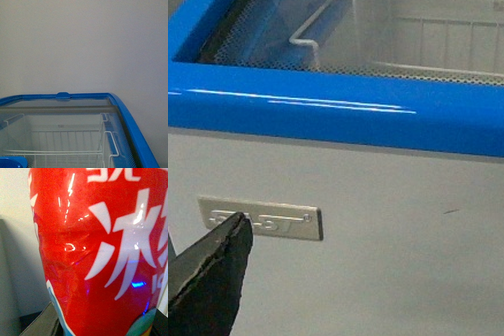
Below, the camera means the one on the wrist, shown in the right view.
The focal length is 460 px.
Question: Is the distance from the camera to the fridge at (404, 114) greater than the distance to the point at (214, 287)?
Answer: Yes.

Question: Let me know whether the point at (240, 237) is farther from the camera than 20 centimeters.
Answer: No.

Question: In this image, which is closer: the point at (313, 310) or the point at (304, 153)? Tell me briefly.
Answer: Going with the point at (304, 153).

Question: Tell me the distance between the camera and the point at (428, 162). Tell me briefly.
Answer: About 22.5 centimeters.

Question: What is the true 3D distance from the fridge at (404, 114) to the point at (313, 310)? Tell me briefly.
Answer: roughly 16.1 centimeters

